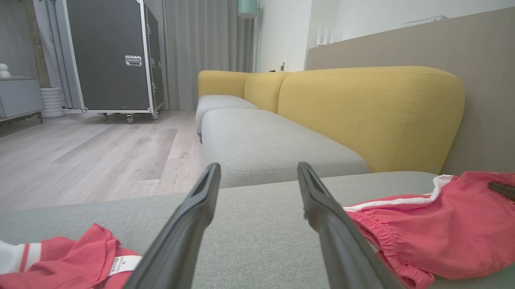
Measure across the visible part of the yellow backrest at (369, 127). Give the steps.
Real size ≈ 42.5 cm
Endpoints: (369, 167), (371, 67)
Size in the image = √((371 − 369)² + (167 − 67)²) = 100 px
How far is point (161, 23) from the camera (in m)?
2.87
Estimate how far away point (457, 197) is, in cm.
32.3
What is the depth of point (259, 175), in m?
0.59
